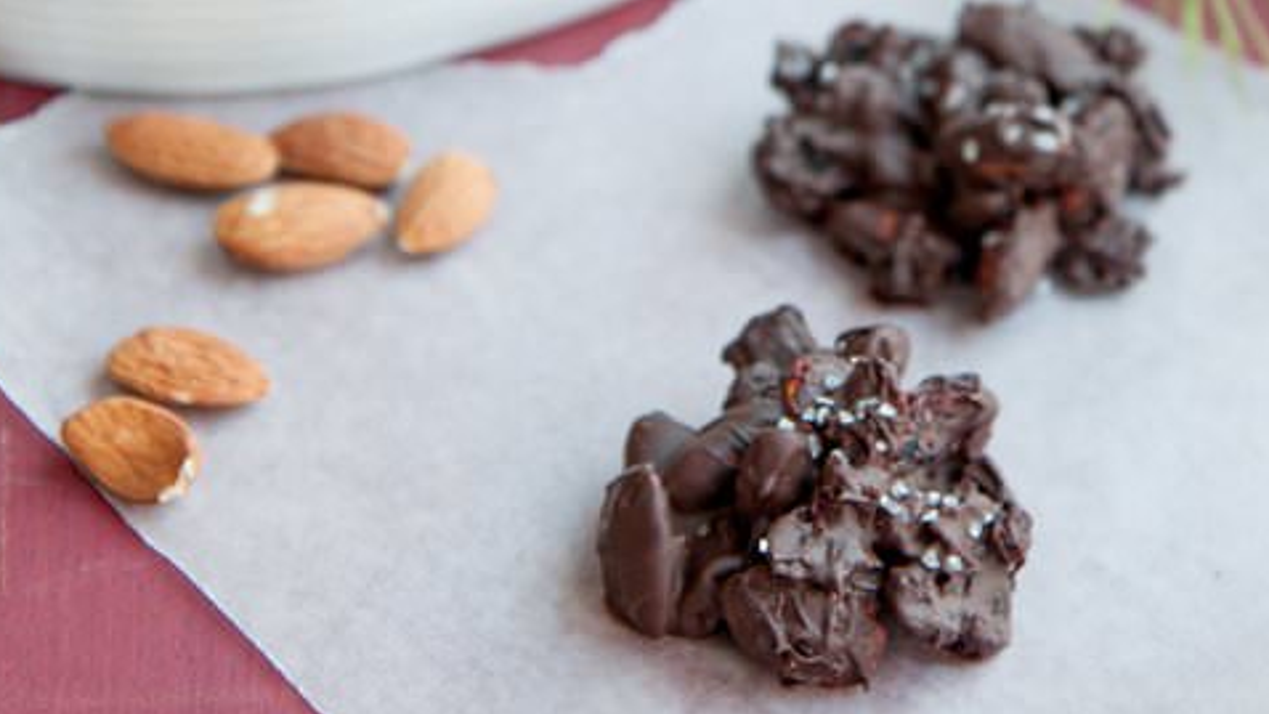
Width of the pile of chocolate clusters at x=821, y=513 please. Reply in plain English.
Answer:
It measures about 0.051 m.
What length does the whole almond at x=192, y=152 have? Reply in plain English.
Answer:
About 0.024 m.
